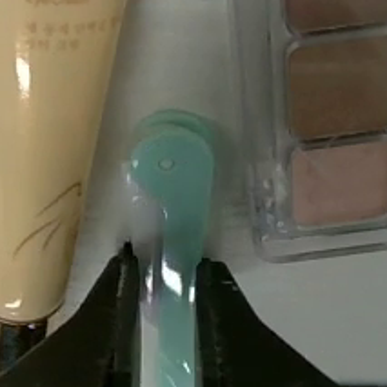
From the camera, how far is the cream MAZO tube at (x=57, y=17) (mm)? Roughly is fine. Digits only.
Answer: 98
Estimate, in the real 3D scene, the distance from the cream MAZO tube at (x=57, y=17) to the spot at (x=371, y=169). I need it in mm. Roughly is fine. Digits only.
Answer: 64
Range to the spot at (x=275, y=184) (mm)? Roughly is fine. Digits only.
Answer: 133
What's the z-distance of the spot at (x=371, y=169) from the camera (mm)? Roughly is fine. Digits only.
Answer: 130
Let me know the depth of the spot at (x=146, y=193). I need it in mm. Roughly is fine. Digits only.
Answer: 130
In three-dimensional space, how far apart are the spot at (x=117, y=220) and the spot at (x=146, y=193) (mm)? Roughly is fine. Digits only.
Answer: 12
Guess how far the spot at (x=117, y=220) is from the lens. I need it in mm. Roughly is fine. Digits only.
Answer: 138
